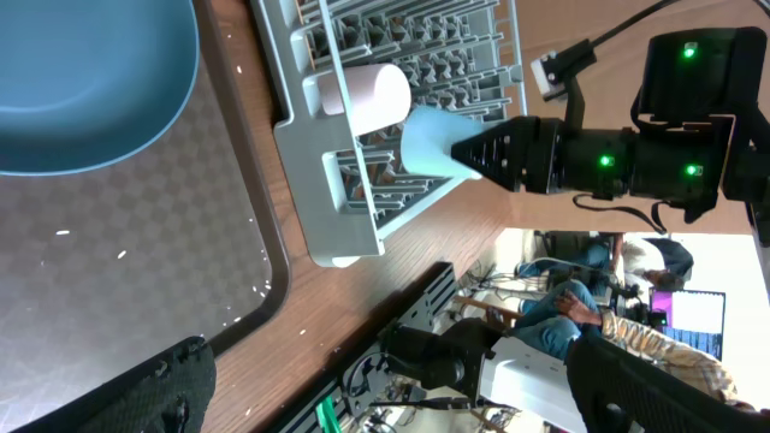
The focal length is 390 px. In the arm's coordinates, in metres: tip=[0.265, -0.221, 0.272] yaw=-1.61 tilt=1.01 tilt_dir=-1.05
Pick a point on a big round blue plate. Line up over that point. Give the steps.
Big round blue plate: at (100, 54)
Going straight down, the gripper lands at: (52, 265)
Error right in the picture ≈ 0.023 m
Error up in the picture ≈ 0.149 m
Picture right, in the arm's axes = (cos(yaw), sin(yaw)) = (cos(-1.61), sin(-1.61)) = (-0.039, -0.999)
Picture up, in the arm's axes = (-sin(yaw), cos(yaw)) = (0.999, -0.039)
Move = error right × picture right + error up × picture up = 0.023 × (-0.039, -0.999) + 0.149 × (0.999, -0.039) = (0.148, -0.029) m
Target = tip + move = (0.265, -0.221) + (0.148, -0.029) = (0.413, -0.250) m
Distance to move = √(0.148² + (-0.029)²) = 0.151 m
Lined up already (within 0.02 m)? 0.151 ≥ 0.02, so no
